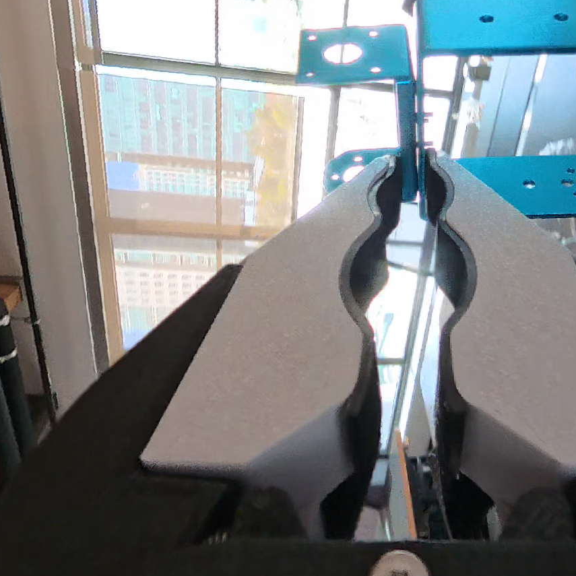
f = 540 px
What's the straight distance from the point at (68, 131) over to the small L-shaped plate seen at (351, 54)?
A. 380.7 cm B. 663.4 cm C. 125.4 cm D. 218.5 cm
A. 380.7 cm
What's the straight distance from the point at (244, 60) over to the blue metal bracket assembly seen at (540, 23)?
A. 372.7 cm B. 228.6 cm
A. 372.7 cm
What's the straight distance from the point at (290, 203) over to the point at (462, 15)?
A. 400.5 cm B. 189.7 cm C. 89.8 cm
A. 400.5 cm
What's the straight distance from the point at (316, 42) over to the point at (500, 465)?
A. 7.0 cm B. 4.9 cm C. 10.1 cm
C. 10.1 cm
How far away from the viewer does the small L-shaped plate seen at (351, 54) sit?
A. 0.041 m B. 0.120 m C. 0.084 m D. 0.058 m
B. 0.120 m
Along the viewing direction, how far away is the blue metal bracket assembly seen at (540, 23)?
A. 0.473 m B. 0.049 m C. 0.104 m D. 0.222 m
C. 0.104 m
